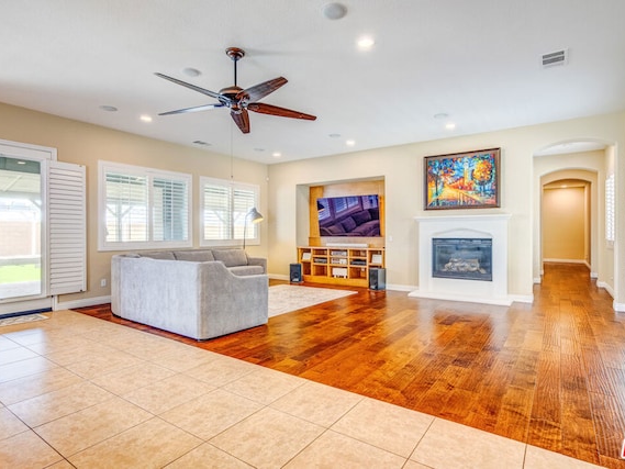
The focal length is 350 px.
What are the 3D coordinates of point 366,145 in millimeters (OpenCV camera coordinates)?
(1138, -1871, 7426)

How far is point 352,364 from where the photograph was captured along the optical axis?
3217 millimetres

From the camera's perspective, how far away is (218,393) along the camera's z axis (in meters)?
2.66

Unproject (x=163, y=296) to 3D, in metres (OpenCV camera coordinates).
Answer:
(-1.81, 0.75, 4.37)

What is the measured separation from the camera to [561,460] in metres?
1.80

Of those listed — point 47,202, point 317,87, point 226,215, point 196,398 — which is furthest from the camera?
point 226,215

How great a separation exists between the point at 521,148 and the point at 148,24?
228 inches

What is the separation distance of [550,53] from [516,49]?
389mm

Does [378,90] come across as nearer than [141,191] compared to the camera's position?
Yes

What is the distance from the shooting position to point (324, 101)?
16.2ft

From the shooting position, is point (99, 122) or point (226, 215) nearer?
point (99, 122)

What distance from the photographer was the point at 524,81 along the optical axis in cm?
421

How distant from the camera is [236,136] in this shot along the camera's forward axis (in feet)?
22.3

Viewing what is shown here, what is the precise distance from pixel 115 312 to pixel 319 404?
3974 millimetres

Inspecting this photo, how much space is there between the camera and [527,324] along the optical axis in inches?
178

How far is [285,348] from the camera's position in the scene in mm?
3682

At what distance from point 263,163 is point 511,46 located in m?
6.67

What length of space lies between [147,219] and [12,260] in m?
2.08

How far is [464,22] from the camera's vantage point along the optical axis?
304 centimetres

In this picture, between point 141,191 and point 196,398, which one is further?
point 141,191

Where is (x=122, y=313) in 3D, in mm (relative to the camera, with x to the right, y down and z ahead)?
(-2668, 1113, 5067)

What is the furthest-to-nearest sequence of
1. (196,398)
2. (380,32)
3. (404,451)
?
(380,32) → (196,398) → (404,451)

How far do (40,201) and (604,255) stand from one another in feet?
34.7
